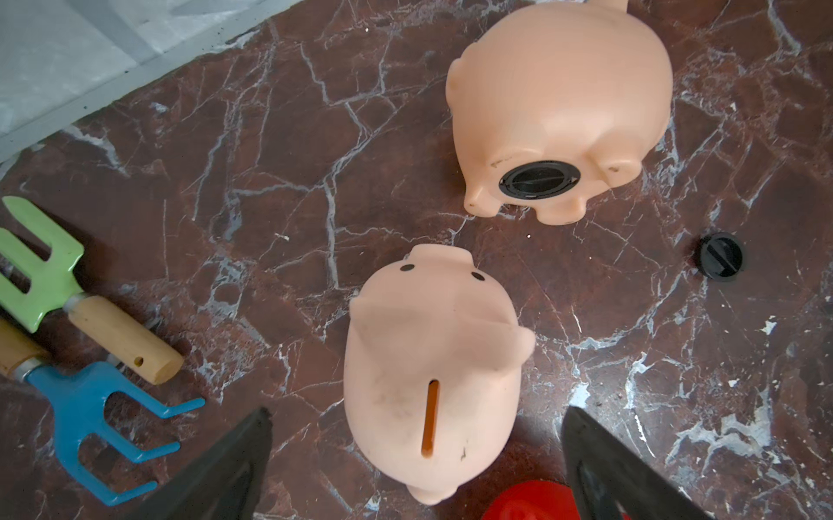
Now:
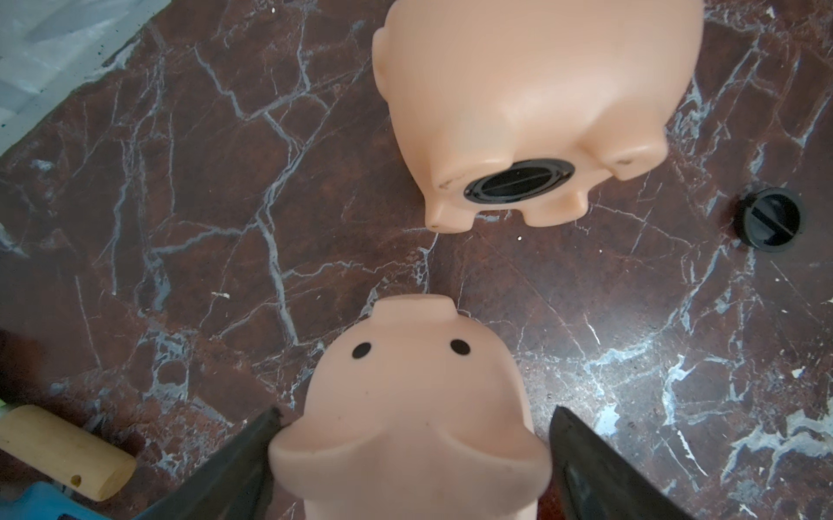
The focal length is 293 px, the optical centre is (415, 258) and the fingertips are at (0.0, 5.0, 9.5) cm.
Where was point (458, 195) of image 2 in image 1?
[495, 183]
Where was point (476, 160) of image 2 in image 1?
[521, 147]
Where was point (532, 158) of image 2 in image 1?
[554, 160]
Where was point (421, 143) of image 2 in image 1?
[479, 137]
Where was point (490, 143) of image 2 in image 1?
[531, 139]
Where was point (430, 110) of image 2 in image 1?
[493, 114]
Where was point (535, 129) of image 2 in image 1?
[559, 137]
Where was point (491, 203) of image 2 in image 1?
[515, 196]
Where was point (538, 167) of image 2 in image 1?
[556, 170]
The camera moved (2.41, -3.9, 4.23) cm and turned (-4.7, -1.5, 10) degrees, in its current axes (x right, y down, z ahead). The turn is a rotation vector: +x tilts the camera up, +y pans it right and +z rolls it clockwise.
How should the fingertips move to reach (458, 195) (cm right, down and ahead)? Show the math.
Same point in image 1: (495, 183)
Lens distortion: small
With the camera's turn undone = (495, 183) rotated by (4.7, 1.5, -10) degrees = (489, 142)
Parallax in y = 142 − 195 = -53 px
Pixels from centre = 142 − 258 = -116 px
Depth = (focal length × move down − pixels from centre × move ahead) ÷ parallax = (293 × (-3.9) − (-116) × 4.23) ÷ (-53) = (-1142.7 − (-490.68)) ÷ (-53) = -652.02 ÷ (-53) = 12.3 cm
Right of the camera = (x − centre x) × depth ÷ focal length = (458 − 415) × 12.3 ÷ 293 = 1.8 cm
Down from the camera = (y − centre y) × depth ÷ focal length = (195 − 258) × 12.3 ÷ 293 = -2.6 cm
From the fingertips = (right, down, depth) − fingertips = (1.8, -2.6, 12.3) − (0.0, 5.0, 9.5) = (1.8, -7.6, 2.8) cm
Would the fingertips close on that exact spot? no
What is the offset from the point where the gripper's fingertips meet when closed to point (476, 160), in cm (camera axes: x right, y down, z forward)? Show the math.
Same point in image 1: (521, 147)
Lens distortion: small, but non-square pixels can throw off triangulation
Depth by eye ≈ 8.7 cm
Right of the camera = (x − centre x) × depth ÷ focal length = (476 − 415) × 8.7 ÷ 293 = 1.8 cm
Down from the camera = (y − centre y) × depth ÷ focal length = (160 − 258) × 8.7 ÷ 293 = -2.9 cm
From the fingertips = (right, down, depth) − fingertips = (1.8, -2.9, 8.7) − (0.0, 5.0, 9.5) = (1.8, -7.9, -0.8) cm
Would the fingertips close on that exact spot? no
